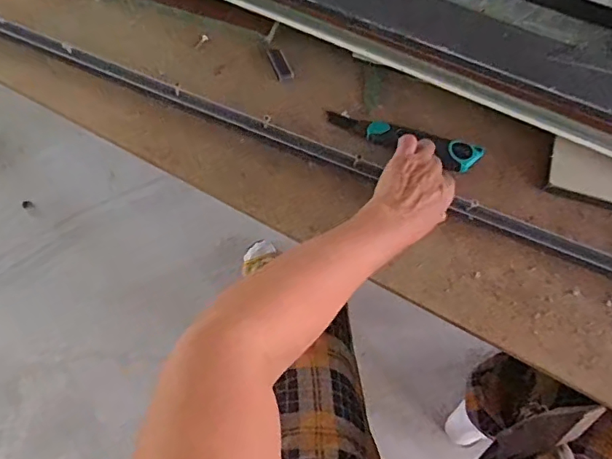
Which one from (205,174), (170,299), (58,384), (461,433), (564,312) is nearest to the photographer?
(564,312)

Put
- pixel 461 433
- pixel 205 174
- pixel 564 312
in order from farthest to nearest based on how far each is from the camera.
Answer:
pixel 461 433
pixel 205 174
pixel 564 312

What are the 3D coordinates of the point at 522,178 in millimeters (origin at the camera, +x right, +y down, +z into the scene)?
(254, -60, 602)

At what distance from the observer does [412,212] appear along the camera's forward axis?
491 mm

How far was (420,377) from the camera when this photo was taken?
1041 mm

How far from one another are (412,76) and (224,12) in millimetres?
263

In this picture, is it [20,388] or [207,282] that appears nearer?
[20,388]

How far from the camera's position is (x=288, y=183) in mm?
614

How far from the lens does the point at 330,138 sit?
0.629 m

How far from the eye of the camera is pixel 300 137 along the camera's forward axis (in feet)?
2.027

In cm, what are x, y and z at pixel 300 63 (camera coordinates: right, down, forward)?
(-0.7, -21.2, 66.3)

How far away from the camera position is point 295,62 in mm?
663

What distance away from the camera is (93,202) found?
119.5 centimetres

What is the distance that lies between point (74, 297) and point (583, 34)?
1.053 meters

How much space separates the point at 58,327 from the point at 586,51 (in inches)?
42.30

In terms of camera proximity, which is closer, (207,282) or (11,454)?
(11,454)

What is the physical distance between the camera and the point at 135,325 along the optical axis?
3.848 ft

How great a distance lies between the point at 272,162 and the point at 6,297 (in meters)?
0.798

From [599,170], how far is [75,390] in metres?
1.035

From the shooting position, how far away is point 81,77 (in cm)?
63.6

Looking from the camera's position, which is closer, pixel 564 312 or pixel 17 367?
pixel 564 312

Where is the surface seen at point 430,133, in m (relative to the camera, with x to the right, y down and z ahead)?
(0.153, -0.117, 0.629)

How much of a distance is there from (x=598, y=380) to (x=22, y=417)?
1001mm
